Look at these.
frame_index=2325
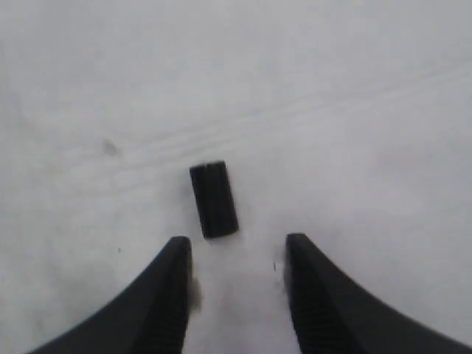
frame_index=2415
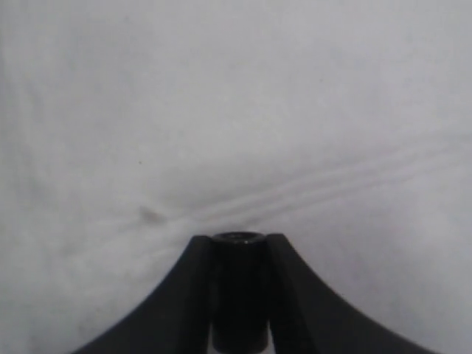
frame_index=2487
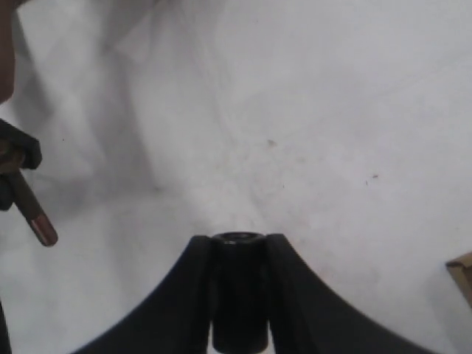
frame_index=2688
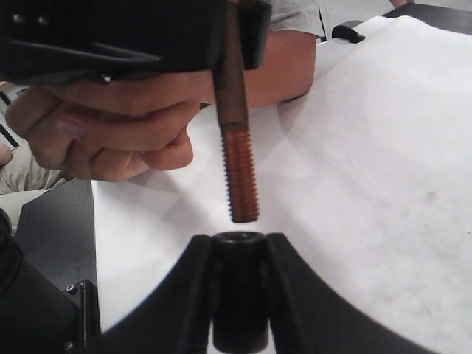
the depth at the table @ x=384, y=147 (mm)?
408 mm
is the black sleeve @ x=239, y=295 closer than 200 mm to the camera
yes
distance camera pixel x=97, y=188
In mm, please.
566 mm
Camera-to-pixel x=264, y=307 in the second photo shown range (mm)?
111 mm
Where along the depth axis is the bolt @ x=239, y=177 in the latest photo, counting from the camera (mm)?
114 mm
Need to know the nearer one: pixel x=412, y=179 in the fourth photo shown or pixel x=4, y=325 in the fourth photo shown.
pixel x=4, y=325 in the fourth photo shown
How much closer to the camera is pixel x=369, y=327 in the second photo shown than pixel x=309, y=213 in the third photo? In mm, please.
274 mm
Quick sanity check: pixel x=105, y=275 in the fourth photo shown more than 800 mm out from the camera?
no
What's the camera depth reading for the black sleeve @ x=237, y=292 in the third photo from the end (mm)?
108 mm
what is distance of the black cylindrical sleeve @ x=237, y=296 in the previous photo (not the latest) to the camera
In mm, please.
108 mm
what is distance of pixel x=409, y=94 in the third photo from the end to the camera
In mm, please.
137 mm
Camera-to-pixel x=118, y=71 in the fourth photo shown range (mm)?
117 mm
